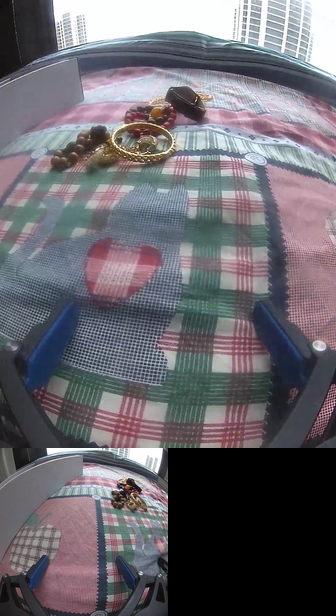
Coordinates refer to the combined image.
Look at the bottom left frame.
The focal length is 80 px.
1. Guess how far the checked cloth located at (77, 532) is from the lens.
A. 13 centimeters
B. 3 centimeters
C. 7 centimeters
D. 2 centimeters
A
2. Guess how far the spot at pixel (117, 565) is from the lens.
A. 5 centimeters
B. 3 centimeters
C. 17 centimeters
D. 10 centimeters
D
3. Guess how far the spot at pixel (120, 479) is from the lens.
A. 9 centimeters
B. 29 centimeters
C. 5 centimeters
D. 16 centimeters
B
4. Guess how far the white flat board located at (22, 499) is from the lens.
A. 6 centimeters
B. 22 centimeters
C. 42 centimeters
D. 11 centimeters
D
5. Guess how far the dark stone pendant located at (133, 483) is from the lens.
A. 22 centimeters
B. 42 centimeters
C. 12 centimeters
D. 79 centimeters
A
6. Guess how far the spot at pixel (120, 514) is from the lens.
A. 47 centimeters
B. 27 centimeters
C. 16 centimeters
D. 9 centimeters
C
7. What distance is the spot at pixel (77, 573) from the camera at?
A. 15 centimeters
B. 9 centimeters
B
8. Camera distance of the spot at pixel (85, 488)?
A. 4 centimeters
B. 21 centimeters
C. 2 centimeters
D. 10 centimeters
B
